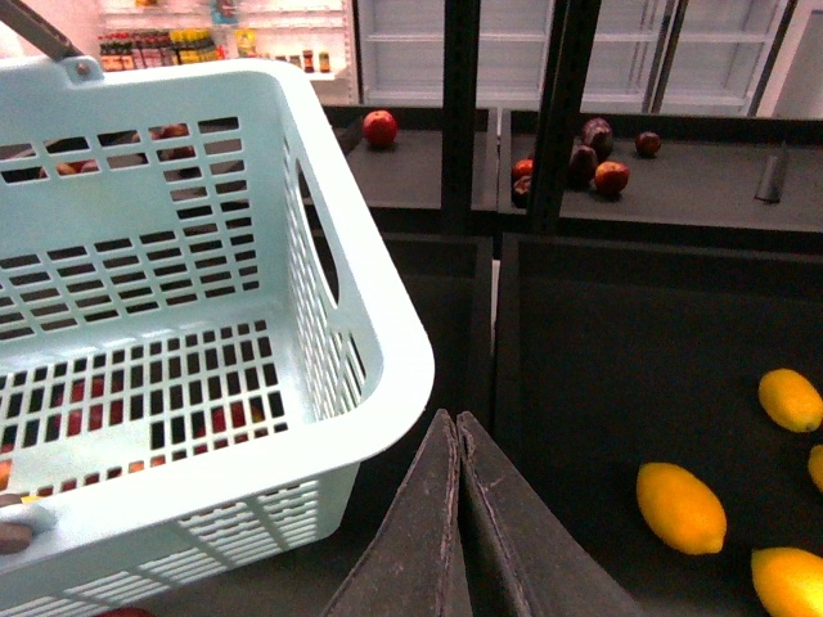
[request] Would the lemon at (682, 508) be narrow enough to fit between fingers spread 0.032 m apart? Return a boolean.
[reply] False
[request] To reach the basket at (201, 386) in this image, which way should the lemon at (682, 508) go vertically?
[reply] up
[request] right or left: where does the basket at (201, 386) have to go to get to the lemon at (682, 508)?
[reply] right
